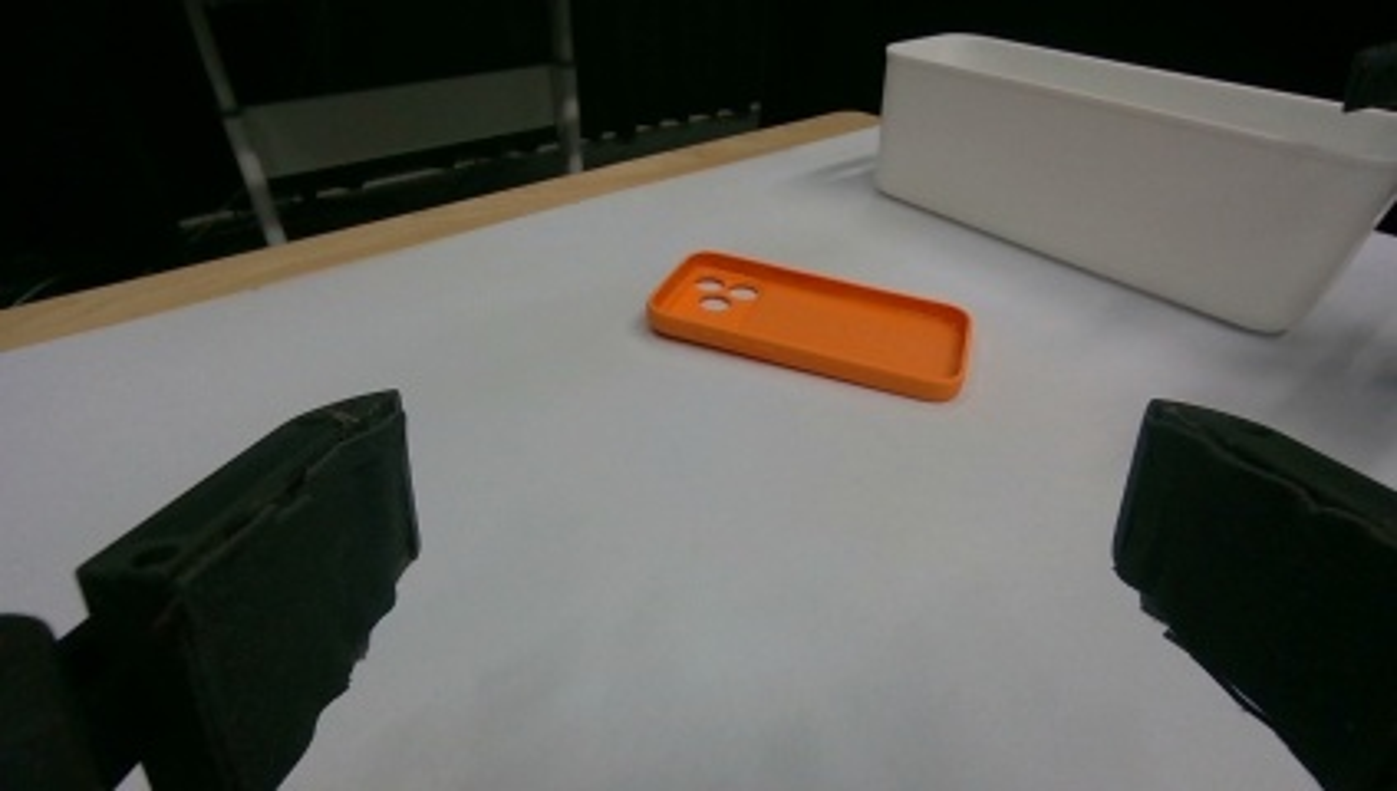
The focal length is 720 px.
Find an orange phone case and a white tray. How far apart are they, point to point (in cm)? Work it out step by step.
Orange phone case: pixel (855, 334), depth ≈ 35.6 cm
White tray: pixel (1204, 189), depth ≈ 35.3 cm
Gap in the image plane ≈ 18.8 cm
Depth gap = 35.6 - 35.3 = 0.3 cm
Straight-line distance = √(gap in the image plane² + depth gap²) = √(18.8² + 0.3²) = 18.8 cm
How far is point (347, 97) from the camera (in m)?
1.56
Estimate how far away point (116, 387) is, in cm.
30.9
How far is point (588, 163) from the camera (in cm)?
238.0
